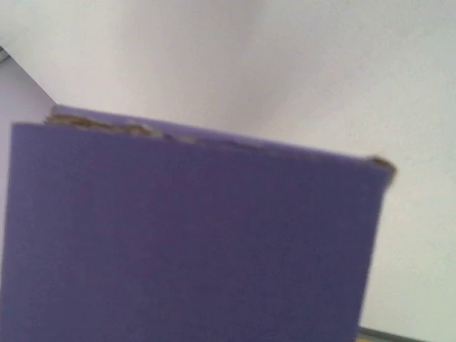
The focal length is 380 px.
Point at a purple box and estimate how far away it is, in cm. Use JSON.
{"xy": [186, 264], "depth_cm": 5.5}
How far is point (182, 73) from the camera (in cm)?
33.2
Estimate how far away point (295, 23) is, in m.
0.209
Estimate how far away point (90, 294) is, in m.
0.055
